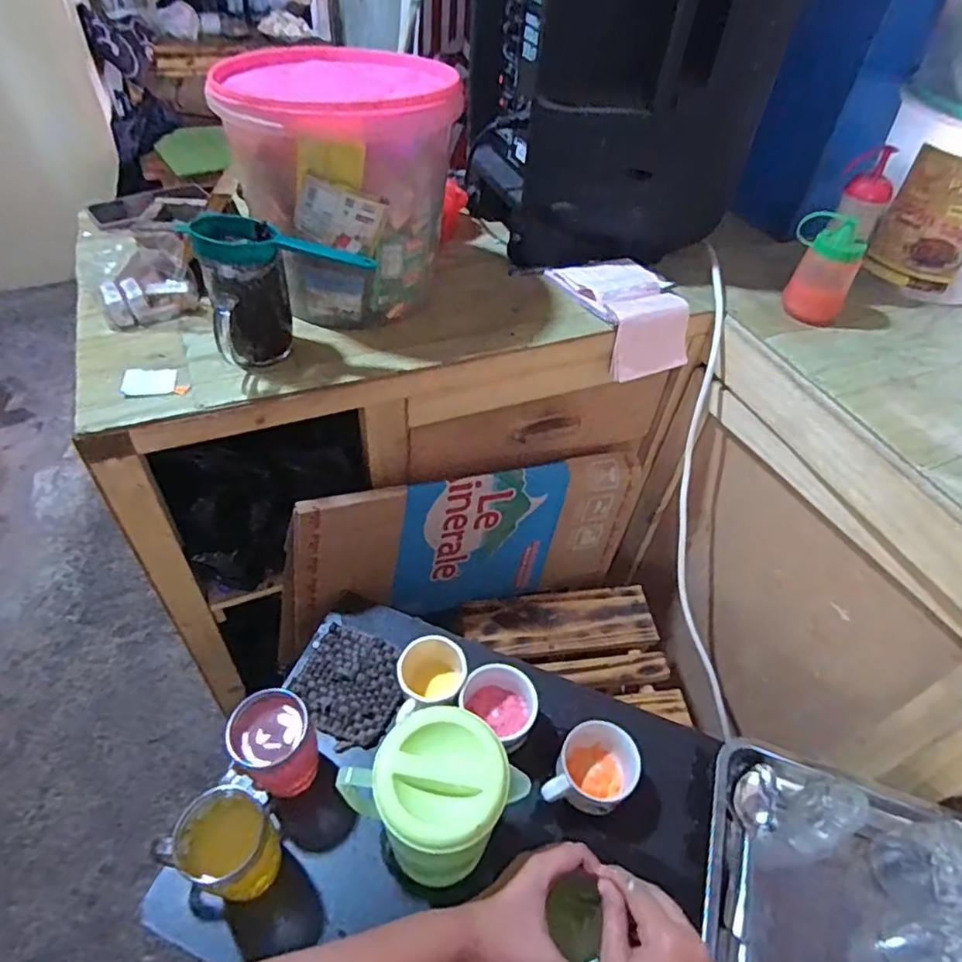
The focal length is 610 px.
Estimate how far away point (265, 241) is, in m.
0.609
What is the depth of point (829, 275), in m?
0.768
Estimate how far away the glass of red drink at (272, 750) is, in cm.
63.0
